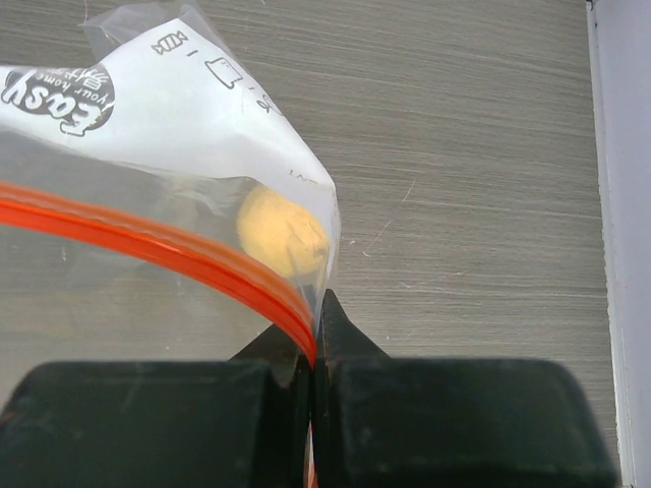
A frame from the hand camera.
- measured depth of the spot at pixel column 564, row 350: 0.417 metres
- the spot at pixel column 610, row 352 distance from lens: 0.429 metres
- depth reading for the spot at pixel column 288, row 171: 0.126 metres
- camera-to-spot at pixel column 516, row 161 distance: 0.440 metres
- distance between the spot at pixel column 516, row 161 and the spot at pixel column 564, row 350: 0.209 metres
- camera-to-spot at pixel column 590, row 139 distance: 0.468 metres
